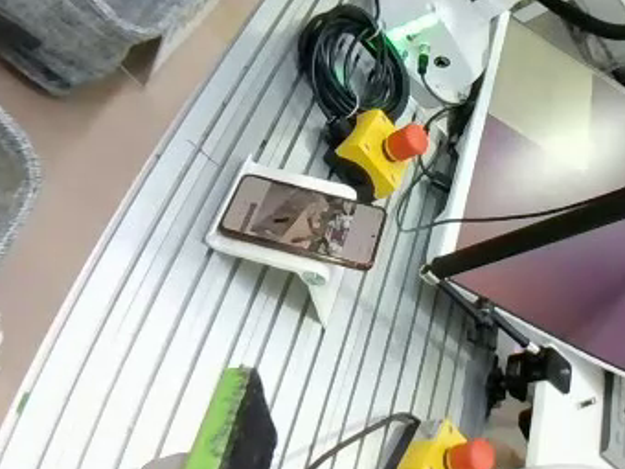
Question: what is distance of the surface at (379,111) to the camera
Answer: About 75.6 cm.

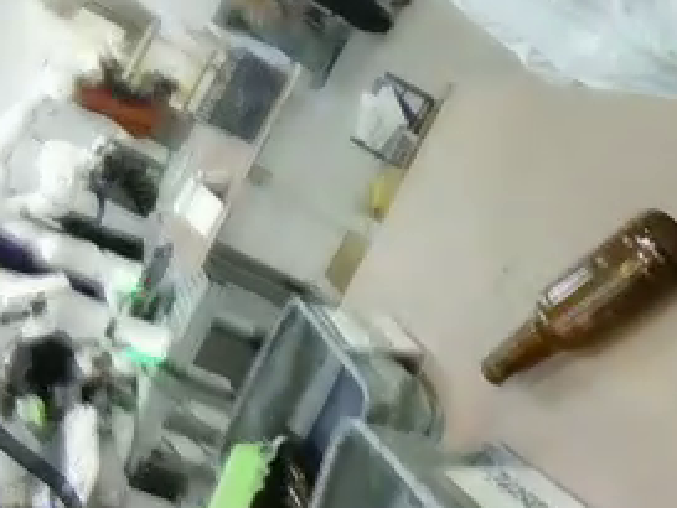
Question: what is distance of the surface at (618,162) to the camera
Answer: About 69.7 cm.

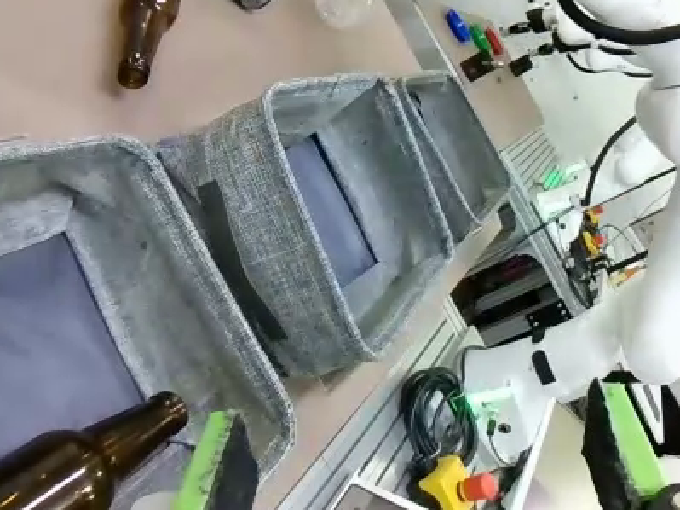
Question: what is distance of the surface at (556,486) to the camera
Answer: About 101.6 cm.

